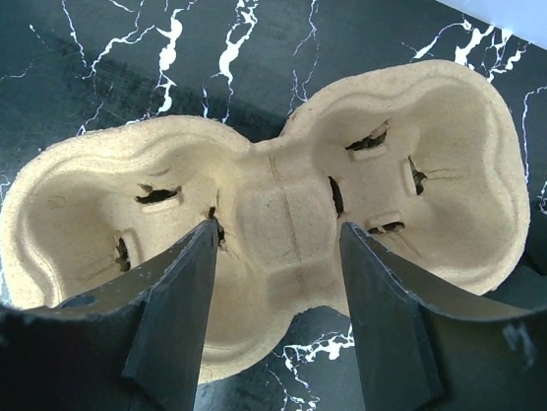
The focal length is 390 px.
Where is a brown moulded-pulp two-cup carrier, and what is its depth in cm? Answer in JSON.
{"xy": [403, 152], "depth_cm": 20.2}
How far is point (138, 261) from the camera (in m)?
0.184
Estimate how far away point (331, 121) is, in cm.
16.3
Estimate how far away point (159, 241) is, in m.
0.189
